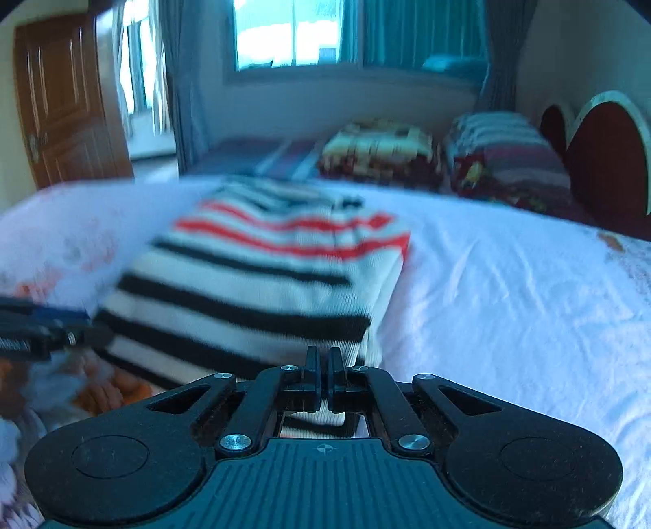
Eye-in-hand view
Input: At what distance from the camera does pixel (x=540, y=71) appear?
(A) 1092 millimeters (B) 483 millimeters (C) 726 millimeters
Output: (A) 1092 millimeters
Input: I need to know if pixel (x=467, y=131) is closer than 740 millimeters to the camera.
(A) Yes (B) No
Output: (B) No
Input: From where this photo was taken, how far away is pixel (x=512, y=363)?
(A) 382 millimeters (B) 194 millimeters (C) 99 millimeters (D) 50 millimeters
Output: (B) 194 millimeters
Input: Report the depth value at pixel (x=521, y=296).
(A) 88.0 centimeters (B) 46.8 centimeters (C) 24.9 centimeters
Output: (C) 24.9 centimeters
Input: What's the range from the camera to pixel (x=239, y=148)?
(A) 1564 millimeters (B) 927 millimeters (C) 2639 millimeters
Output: (A) 1564 millimeters
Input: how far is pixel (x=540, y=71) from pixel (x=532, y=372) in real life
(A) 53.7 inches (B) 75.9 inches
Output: (B) 75.9 inches
